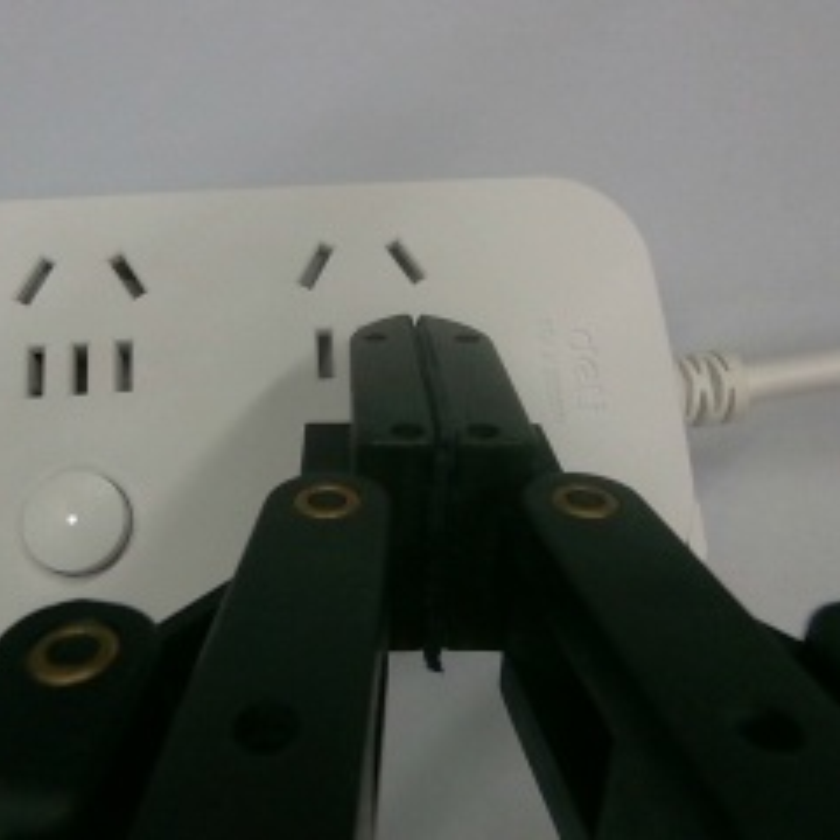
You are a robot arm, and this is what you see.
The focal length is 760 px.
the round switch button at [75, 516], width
Roughly 15 mm.

